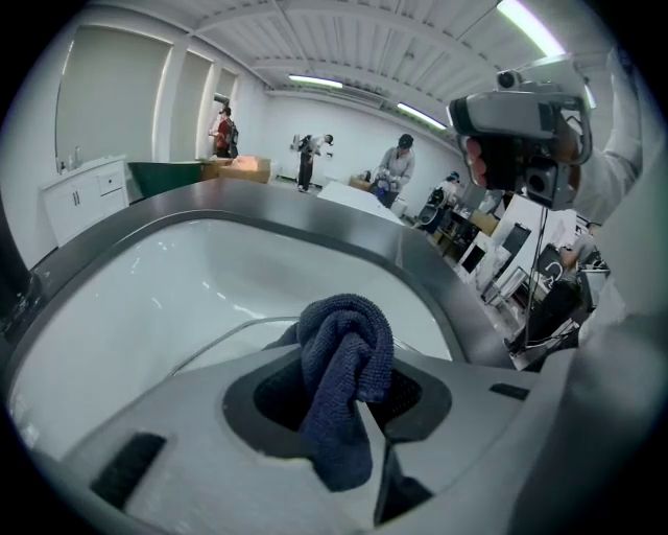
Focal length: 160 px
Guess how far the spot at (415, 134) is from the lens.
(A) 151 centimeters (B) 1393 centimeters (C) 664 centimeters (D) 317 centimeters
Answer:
(D) 317 centimeters
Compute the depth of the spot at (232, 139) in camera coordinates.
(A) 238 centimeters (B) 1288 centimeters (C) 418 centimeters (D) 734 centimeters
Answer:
(A) 238 centimeters
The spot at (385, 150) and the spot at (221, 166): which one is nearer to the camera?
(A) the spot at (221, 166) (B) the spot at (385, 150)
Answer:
(A) the spot at (221, 166)
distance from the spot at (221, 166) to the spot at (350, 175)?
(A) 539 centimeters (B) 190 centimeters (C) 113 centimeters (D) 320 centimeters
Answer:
(D) 320 centimeters
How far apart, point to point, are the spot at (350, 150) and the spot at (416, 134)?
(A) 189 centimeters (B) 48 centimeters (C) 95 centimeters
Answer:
(A) 189 centimeters
